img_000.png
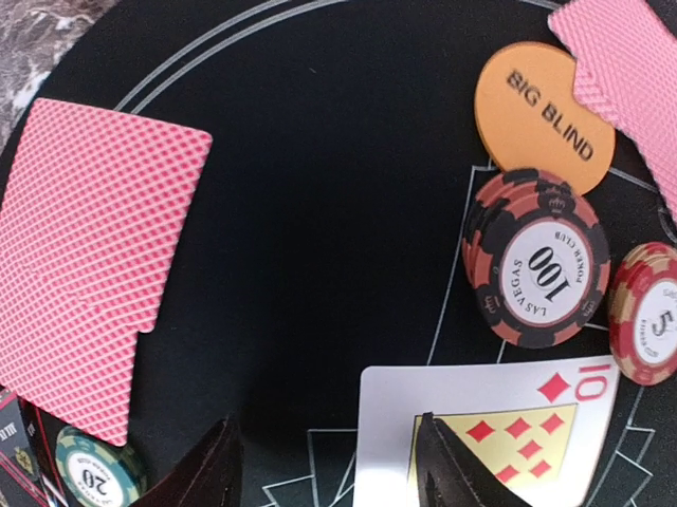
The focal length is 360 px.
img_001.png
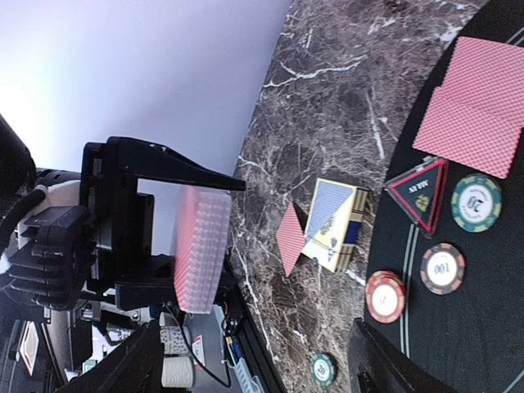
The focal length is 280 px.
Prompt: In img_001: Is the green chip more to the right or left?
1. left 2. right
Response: 2. right

